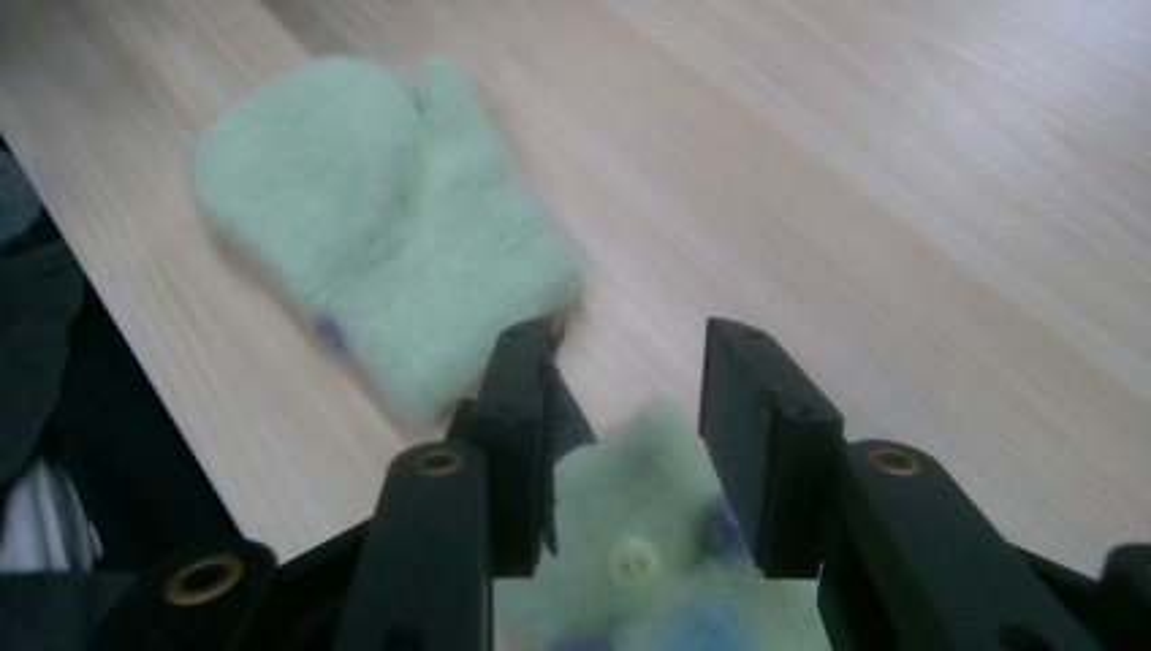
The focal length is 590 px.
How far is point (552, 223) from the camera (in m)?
0.177
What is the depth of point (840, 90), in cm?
19.4
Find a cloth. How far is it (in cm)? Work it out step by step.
Position in the image: (354, 188)
Endpoints: (288, 300), (490, 131)
Size in pixels = sqrt((490 - 288)^2 + (300 - 131)^2) = 263 px
Real size: about 7.7 cm
Distance from the camera = focal length * real size / size in pixels = 590 * 7.7 / 263 = 17.3 cm
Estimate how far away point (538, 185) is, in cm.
18.3
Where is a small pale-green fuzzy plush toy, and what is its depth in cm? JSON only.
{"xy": [652, 584], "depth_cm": 13.6}
